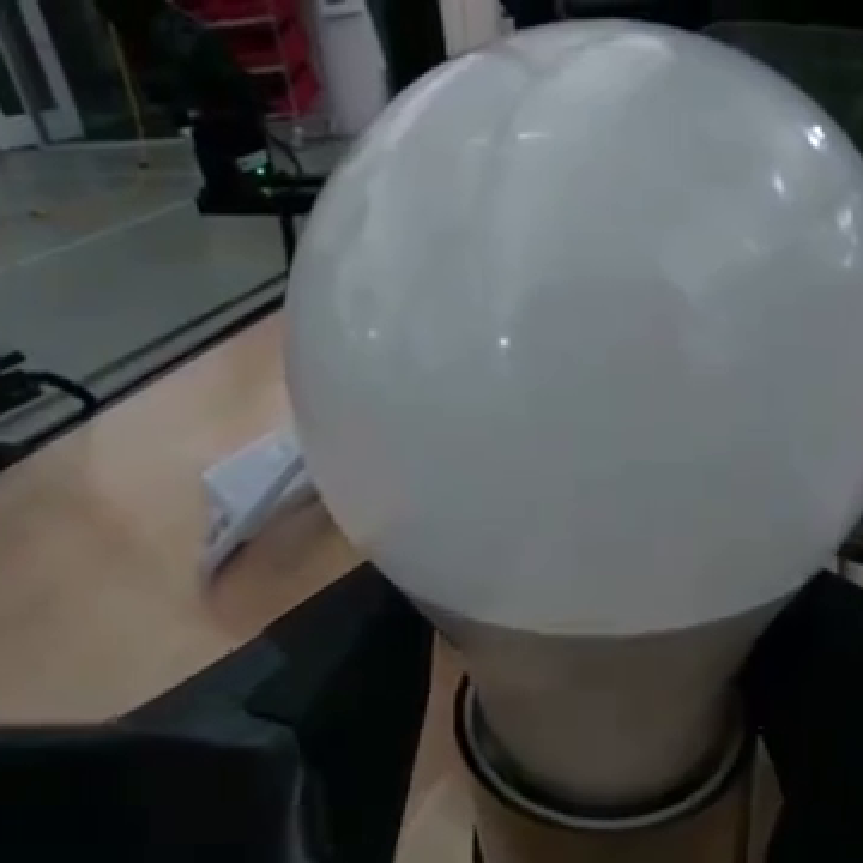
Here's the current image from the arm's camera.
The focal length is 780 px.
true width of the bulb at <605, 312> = 53 millimeters
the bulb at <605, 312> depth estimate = 59 millimeters
